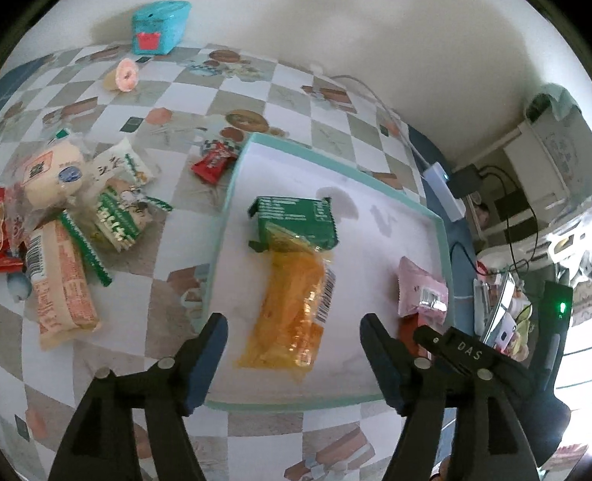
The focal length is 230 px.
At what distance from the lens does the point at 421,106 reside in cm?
40.3

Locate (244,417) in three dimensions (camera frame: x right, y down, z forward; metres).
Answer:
(-0.040, 0.137, 0.141)

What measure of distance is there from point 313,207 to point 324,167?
0.066m

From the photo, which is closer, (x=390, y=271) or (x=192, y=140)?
(x=192, y=140)

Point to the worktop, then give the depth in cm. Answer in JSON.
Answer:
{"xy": [149, 284], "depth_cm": 14.9}

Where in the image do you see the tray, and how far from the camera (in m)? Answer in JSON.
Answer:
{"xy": [221, 231], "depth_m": 0.174}

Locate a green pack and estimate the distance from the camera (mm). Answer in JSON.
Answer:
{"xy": [293, 224], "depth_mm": 187}

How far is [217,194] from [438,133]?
55.1 centimetres

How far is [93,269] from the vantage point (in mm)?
130

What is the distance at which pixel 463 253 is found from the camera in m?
0.365

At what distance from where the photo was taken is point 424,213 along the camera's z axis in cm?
29.6

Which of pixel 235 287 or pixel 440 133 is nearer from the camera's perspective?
pixel 235 287

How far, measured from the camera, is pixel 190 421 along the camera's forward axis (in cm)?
12.2

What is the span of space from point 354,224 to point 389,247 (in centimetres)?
5.5

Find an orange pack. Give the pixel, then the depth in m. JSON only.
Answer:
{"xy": [293, 311], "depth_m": 0.142}

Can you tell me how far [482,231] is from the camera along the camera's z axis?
43.3 centimetres

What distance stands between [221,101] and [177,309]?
0.238m

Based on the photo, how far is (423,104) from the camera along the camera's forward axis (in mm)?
396

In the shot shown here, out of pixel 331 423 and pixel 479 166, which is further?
pixel 479 166

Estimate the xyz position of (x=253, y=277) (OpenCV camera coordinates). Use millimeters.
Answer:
(-34, 29, 184)

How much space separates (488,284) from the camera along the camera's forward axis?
385mm
